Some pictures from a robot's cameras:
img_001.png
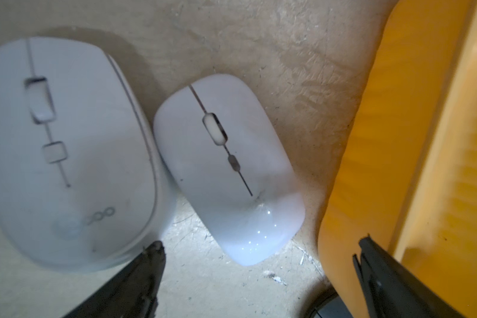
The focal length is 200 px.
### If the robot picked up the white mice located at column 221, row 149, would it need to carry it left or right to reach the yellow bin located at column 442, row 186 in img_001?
right

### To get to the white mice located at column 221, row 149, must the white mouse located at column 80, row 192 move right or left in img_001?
right

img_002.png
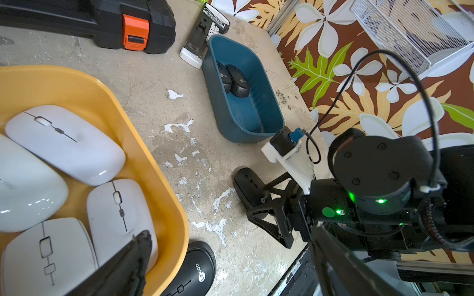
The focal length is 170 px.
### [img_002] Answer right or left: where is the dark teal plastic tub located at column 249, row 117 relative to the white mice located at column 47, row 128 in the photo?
right

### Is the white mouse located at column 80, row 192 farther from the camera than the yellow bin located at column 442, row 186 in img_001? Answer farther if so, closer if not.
closer

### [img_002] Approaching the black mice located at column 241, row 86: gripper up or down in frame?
up

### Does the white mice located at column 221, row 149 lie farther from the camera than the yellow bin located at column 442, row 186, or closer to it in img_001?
closer

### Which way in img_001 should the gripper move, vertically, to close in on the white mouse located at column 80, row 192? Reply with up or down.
up

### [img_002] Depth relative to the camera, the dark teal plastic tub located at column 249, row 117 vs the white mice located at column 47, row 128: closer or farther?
farther

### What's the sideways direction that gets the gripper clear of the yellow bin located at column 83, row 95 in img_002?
right

